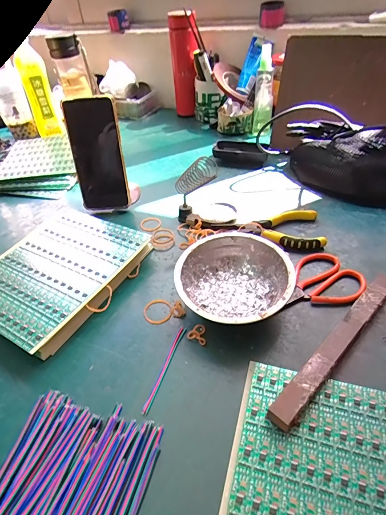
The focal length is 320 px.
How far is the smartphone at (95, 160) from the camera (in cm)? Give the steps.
Edges: (85, 97), (108, 211)
Actual span across the view ≈ 18.2 cm
Span in the image = √((108 − 85)² + (211 − 97)²) = 116 px
Depth = focal length × actual span ÷ span in the image = 320 × 18.2 ÷ 116 = 50.2 cm
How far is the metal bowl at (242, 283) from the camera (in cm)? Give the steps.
Edges: (173, 277), (296, 277)
Actual span across the view ≈ 14.0 cm
Span in the image = 296 − 173 = 123 px
Depth = focal length × actual span ÷ span in the image = 320 × 14.0 ÷ 123 = 36.4 cm
